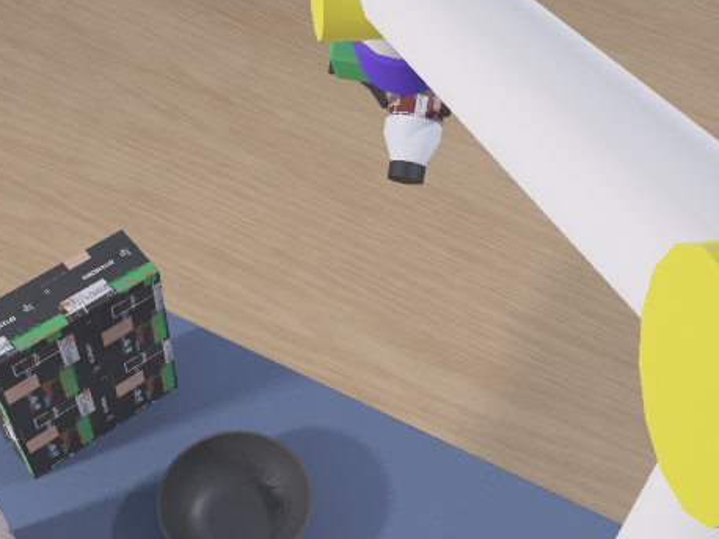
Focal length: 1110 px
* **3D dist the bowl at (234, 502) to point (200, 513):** 33 mm
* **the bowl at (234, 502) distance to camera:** 1032 mm
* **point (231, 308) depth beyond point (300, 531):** 988 mm
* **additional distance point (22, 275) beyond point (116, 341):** 1003 mm
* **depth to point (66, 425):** 1010 mm
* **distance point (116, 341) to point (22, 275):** 1072 mm
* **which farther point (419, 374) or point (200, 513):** Point (419, 374)
